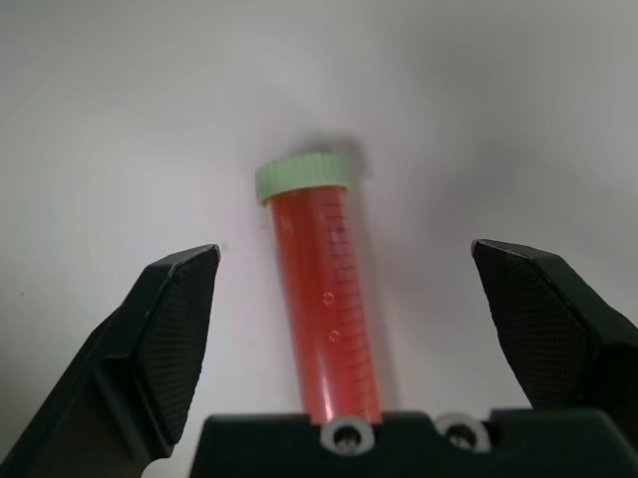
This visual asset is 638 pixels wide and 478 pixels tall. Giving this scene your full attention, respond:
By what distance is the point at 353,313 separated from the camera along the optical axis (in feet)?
0.431

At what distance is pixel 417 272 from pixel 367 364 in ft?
0.125

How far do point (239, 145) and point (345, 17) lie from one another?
0.067 meters

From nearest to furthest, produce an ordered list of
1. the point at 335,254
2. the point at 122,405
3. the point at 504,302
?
1. the point at 122,405
2. the point at 504,302
3. the point at 335,254

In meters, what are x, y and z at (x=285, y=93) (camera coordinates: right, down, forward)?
(-0.011, -0.057, 0.154)

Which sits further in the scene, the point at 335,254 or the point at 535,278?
the point at 335,254

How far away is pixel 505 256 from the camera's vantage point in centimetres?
8.5

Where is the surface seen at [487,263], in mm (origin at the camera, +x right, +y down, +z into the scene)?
(42, 6, 94)

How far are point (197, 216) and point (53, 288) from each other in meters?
0.065

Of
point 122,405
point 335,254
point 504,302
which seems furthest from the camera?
point 335,254

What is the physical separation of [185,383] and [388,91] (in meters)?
0.126

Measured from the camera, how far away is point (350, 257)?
0.135 m

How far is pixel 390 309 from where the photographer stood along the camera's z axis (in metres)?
0.144

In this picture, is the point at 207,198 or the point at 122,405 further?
the point at 207,198

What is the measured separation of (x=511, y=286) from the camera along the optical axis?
0.083 m

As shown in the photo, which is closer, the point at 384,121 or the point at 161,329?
the point at 161,329

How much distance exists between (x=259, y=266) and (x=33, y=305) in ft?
0.304

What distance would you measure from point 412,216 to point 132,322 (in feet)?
0.355

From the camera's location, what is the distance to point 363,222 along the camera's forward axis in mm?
148

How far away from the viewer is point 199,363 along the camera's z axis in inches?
3.33

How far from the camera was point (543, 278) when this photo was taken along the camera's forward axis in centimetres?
7.2

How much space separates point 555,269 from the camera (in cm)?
7.3

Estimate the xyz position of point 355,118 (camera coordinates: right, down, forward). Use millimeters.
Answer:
(16, -46, 152)
